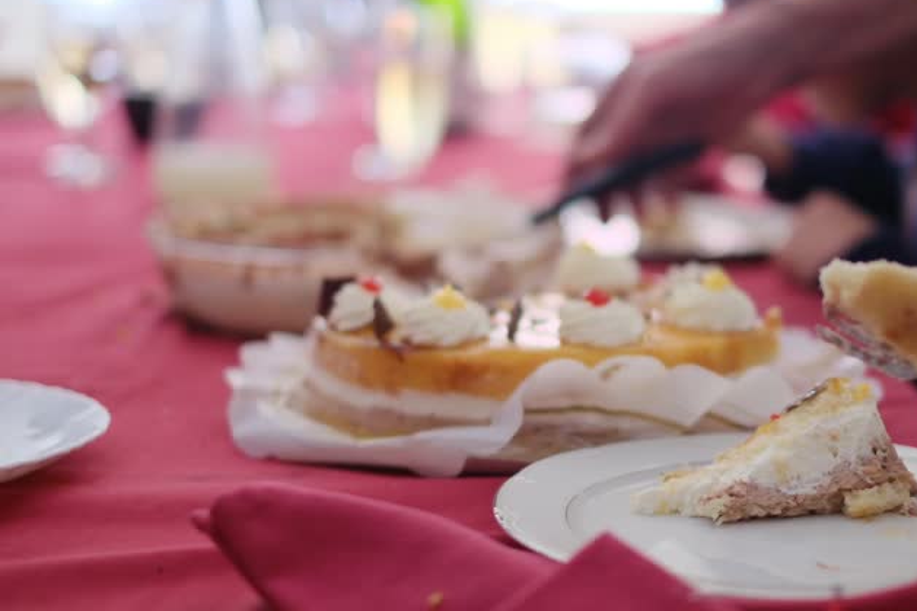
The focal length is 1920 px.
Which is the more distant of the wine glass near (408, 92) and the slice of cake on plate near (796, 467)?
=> The wine glass is the more distant one.
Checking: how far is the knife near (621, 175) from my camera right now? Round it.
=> It's about 114 cm away.
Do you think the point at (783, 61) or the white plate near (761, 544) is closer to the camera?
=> Closer: the white plate near (761, 544)
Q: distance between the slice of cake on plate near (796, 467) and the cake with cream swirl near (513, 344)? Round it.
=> Roughly 16 cm.
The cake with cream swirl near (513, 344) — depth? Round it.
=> Close to 80 cm.
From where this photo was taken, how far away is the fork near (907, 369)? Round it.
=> Depth: 71 cm.
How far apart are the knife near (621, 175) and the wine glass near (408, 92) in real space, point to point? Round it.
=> Somewhere around 58 cm.
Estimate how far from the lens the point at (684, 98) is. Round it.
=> The depth is 115 cm.
